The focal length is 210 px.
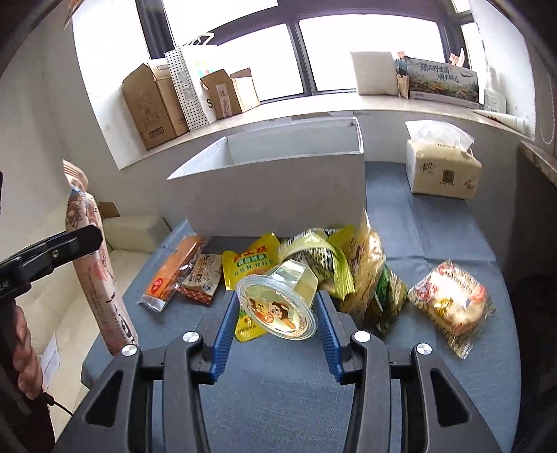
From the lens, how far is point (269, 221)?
0.297 m

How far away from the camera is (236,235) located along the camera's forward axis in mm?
338

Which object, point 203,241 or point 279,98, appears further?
point 279,98

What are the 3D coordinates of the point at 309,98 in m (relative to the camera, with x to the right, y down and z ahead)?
(0.138, -0.572, 0.713)

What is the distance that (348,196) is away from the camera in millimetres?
234

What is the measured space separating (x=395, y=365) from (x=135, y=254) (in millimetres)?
1111

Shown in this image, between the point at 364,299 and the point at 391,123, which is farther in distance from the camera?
the point at 391,123

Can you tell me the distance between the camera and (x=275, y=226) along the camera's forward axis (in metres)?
0.301

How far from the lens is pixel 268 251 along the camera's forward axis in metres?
0.271

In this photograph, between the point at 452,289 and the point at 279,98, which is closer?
the point at 452,289

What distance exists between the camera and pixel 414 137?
0.935 feet

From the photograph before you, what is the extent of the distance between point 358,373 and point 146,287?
13.42 inches

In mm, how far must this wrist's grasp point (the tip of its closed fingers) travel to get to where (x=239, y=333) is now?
107

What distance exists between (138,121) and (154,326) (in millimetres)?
940

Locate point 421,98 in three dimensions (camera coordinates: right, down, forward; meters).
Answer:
(0.490, -0.477, 0.470)

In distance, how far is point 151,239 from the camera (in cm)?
79.5

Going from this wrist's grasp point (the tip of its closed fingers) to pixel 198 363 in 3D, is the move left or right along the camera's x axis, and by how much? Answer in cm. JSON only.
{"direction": "left", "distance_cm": 3.0}

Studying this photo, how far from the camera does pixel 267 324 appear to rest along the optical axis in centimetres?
11.4

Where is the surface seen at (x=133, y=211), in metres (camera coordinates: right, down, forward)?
(-0.697, -0.147, 0.882)

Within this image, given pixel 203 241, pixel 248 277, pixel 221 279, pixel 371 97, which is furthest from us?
pixel 371 97

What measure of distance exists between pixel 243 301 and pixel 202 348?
0.148 feet

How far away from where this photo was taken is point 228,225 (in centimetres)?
32.8

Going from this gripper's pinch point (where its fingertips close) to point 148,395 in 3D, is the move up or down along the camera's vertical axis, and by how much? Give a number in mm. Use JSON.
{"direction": "down", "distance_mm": 21}

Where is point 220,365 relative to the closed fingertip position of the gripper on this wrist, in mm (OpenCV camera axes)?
(-22, 12, -57)

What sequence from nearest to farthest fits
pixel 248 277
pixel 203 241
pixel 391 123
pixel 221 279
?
pixel 248 277
pixel 221 279
pixel 203 241
pixel 391 123

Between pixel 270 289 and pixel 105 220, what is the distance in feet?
4.442

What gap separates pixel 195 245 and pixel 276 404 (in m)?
0.255
